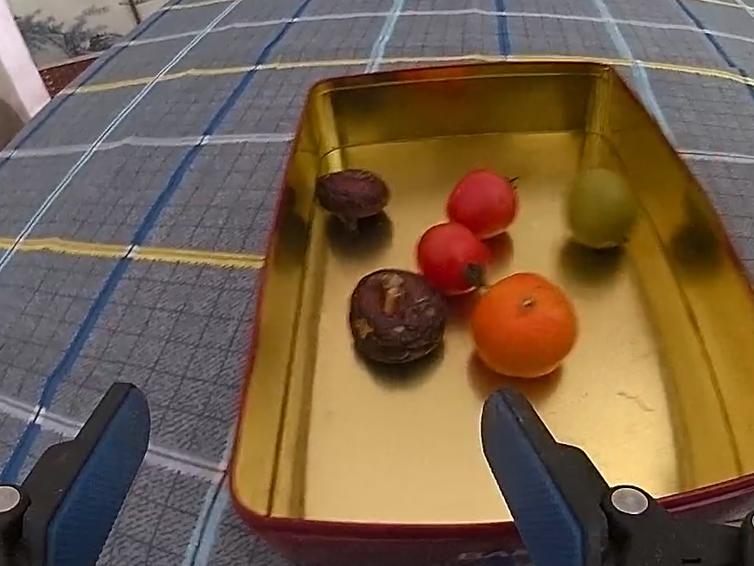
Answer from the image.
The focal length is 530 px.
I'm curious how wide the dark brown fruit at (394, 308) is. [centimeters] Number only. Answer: 3.7
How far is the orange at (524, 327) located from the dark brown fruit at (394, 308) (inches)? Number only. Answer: 1.9
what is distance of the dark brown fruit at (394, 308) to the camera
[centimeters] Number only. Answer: 19.4
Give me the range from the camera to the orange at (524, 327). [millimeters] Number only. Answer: 171
